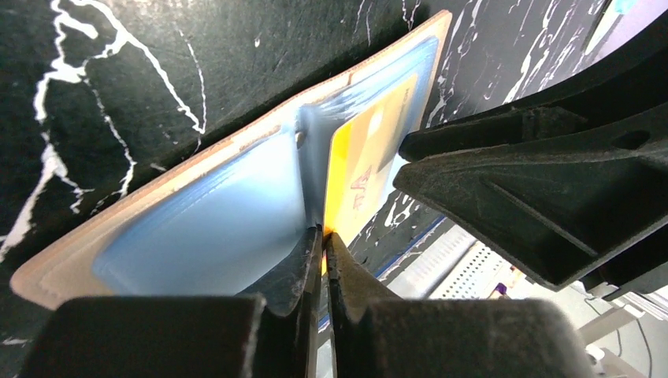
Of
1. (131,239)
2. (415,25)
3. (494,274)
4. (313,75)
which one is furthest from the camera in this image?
(494,274)

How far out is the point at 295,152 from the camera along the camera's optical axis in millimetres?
113

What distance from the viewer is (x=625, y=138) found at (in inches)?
4.25

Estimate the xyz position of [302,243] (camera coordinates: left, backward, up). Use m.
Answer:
(0.009, -0.120, -0.018)

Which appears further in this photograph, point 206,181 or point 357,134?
point 357,134

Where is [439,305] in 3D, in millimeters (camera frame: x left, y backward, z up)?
(-11, -33, -11)

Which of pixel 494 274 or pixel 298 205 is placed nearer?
pixel 298 205

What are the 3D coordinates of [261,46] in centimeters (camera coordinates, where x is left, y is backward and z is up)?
(1.7, -8.6, 3.7)

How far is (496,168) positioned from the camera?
0.132m

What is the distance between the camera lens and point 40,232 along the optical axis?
0.074 m

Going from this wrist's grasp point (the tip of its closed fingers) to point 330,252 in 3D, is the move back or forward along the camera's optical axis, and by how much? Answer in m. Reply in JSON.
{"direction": "back", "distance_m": 0.036}

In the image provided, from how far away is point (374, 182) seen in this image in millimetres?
168

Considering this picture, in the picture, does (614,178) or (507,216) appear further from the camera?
(507,216)

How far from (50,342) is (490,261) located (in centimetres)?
95.3

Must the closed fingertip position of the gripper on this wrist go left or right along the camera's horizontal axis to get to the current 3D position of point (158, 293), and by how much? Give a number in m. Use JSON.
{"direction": "left", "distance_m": 0.047}

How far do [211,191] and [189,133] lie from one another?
0.017 meters

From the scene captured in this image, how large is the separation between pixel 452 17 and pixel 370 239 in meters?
0.147

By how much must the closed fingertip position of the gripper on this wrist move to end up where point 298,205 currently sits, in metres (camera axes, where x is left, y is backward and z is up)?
(0.009, 0.019, 0.013)

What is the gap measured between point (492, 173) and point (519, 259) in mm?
41

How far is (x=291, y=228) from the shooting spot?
0.446ft

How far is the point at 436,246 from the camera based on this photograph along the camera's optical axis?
1.534ft

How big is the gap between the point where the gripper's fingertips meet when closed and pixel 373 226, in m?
0.089

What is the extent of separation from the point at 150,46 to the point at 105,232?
0.043 meters

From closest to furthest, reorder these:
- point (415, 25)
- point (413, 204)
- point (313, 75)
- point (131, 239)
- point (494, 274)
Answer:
point (131, 239) → point (313, 75) → point (415, 25) → point (413, 204) → point (494, 274)

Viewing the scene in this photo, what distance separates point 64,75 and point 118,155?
0.79 inches

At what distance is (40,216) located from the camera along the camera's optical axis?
0.071 meters

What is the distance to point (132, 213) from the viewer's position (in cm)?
8.2
